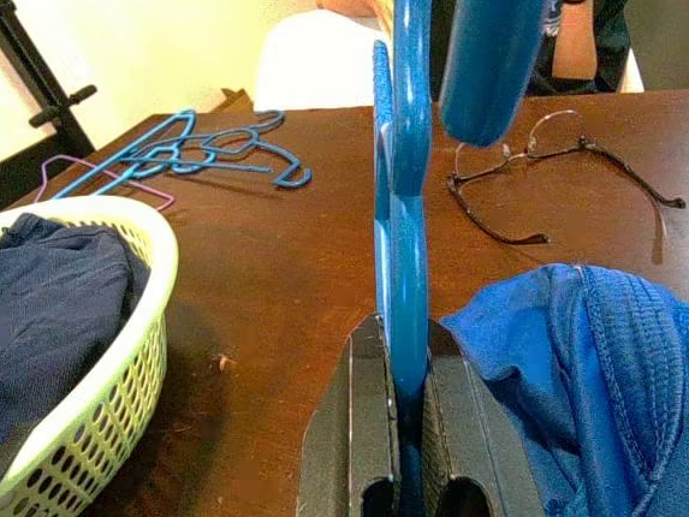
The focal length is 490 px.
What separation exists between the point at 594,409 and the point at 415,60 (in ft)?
0.551

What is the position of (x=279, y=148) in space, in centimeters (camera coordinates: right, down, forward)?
(-7.9, -13.3, 59.1)

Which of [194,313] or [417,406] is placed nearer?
[417,406]

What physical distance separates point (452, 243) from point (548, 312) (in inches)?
5.26

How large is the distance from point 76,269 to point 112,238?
3.4 centimetres

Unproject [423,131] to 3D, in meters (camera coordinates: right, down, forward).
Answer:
(0.012, -0.020, 0.076)

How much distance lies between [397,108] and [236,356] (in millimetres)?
272

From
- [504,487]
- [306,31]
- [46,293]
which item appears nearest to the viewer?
[504,487]

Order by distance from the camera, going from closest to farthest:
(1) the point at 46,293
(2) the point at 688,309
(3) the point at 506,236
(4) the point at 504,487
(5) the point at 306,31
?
(4) the point at 504,487 < (2) the point at 688,309 < (1) the point at 46,293 < (3) the point at 506,236 < (5) the point at 306,31

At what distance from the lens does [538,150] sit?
0.447 m

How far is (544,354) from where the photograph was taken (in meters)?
0.226

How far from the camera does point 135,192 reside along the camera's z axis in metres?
0.579

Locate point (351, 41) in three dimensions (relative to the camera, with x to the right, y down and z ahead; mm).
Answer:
(11, -355, 801)

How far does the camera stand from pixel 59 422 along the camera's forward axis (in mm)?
194

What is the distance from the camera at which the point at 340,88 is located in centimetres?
80.0

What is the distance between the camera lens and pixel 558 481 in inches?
7.89

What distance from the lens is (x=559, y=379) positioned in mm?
216

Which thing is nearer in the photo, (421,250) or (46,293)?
(421,250)

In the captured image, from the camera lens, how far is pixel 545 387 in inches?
8.41

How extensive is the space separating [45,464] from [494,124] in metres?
0.209

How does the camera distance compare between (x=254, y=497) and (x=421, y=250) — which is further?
(x=254, y=497)

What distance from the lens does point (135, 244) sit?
0.341 m

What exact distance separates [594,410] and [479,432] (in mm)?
146
